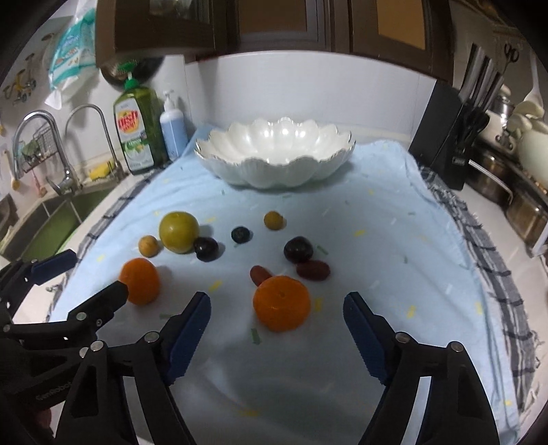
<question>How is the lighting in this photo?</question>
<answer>Bright and fairly even.</answer>
<question>Need the farther of the surface at (401, 209) and the surface at (248, 105) from the camera. Tell me briefly.</question>
<answer>The surface at (248, 105) sits farther back.</answer>
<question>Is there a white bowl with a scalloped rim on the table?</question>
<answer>Yes, there is.</answer>
<question>What's the distance from my viewpoint to the green round fruit at pixel (179, 232), in inches? Tell me briefly.</question>
<answer>Roughly 8.1 in.</answer>
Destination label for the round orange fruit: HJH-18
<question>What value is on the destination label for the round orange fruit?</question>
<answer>The destination label reads HJH-18.</answer>
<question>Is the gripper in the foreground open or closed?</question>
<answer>It is open.</answer>
<question>Looking at this photo, would you say the surface at (224, 175) is nearer to the camera than the surface at (453, 266)?</question>
<answer>No.</answer>
